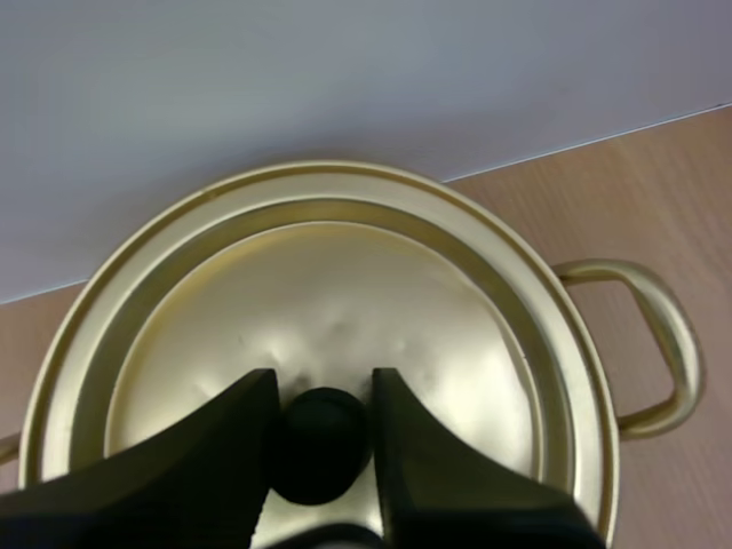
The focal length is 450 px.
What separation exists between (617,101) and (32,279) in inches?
10.65

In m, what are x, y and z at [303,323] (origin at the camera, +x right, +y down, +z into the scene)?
(-0.023, 0.016, 0.147)

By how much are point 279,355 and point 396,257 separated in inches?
1.96

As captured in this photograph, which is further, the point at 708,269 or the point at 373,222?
the point at 708,269

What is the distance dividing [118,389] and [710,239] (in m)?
0.264

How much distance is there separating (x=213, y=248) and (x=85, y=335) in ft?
0.152

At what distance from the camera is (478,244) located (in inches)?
5.61

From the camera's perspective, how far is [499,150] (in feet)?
0.668

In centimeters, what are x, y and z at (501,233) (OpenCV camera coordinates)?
(4.1, -1.3, 14.3)

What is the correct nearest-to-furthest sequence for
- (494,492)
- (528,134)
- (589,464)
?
(494,492), (589,464), (528,134)

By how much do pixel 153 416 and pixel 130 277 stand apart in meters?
0.045

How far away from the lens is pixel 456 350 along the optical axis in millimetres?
144

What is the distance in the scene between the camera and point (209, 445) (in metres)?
0.080

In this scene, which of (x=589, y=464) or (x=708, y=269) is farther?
(x=708, y=269)

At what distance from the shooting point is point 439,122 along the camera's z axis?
0.551 ft

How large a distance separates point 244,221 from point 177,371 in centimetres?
5.3

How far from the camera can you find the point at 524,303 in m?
0.138

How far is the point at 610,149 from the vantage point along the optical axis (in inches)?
8.89

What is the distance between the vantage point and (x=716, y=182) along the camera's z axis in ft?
0.728

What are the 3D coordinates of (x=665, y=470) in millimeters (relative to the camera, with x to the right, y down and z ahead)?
(129, 88, 195)

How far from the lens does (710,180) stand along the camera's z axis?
0.222m

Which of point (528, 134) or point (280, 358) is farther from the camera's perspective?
point (528, 134)

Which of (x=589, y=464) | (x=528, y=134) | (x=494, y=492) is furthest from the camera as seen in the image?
(x=528, y=134)
